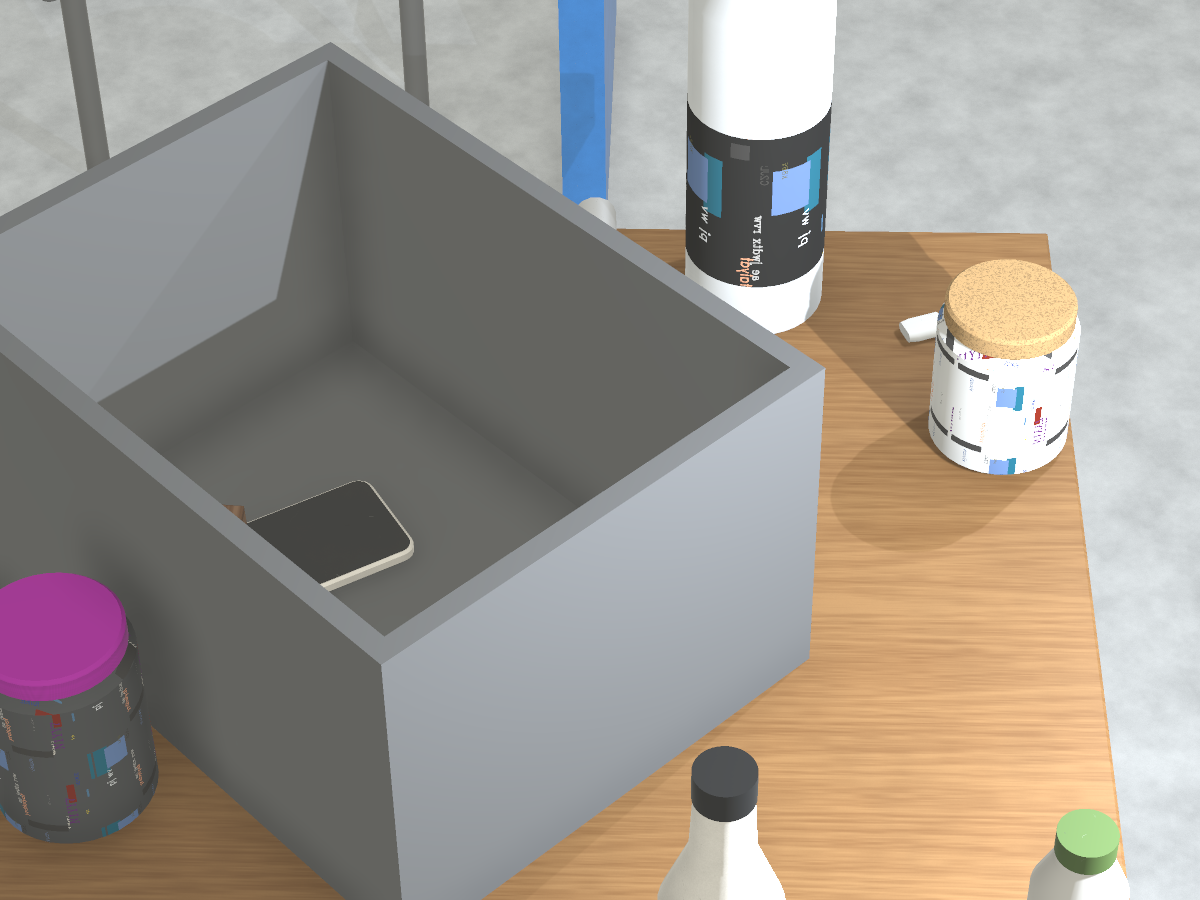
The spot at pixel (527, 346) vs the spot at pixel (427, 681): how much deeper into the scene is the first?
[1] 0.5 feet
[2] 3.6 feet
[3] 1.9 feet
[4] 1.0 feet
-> [4]
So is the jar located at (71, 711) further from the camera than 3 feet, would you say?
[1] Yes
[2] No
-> [1]
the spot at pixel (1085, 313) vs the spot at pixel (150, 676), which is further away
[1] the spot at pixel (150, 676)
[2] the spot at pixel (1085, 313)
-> [2]
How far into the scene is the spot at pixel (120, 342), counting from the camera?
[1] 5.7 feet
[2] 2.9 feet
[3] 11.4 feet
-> [1]
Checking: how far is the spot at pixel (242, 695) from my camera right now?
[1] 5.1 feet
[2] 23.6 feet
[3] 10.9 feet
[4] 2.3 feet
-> [1]
